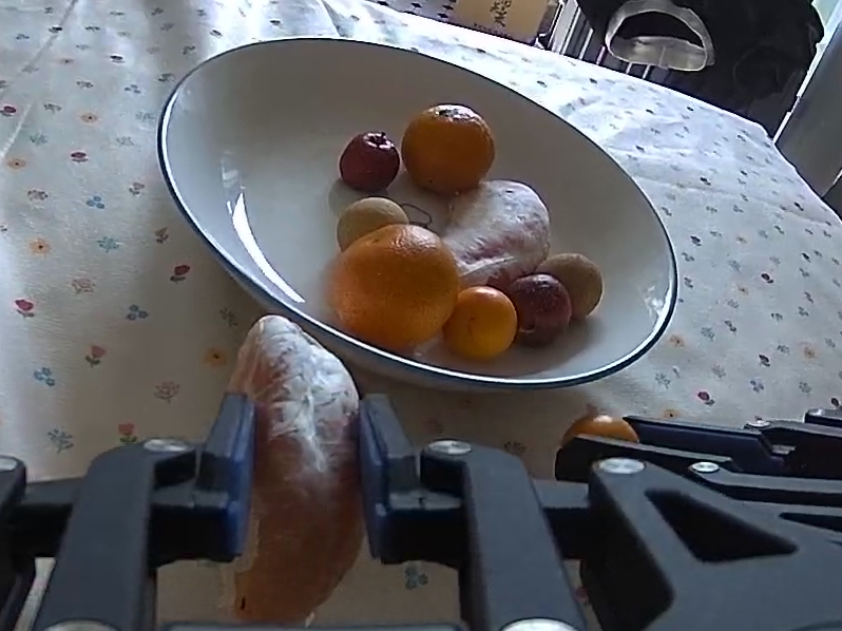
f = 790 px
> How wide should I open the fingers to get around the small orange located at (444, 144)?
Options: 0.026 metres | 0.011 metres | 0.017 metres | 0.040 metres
0.040 metres
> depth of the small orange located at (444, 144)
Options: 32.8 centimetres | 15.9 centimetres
32.8 centimetres
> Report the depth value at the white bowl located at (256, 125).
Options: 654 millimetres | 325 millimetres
325 millimetres
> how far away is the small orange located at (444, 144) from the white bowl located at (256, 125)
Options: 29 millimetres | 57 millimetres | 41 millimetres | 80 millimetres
80 millimetres
